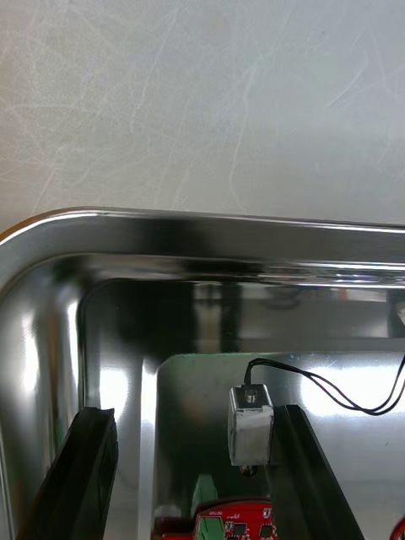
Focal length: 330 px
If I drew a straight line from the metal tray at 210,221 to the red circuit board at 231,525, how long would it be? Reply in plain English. Roughly 15 centimeters.
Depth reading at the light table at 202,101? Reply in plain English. About 11 centimeters from the camera.
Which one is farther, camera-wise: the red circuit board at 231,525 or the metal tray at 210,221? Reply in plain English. The red circuit board sits farther back.
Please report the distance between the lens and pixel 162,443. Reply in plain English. Somewhere near 14 centimeters.
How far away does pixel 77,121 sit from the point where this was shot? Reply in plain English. 11 centimeters from the camera.
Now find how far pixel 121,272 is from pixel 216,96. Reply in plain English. Close to 7 centimeters.
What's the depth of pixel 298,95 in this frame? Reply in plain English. I'd estimate 11 centimeters.
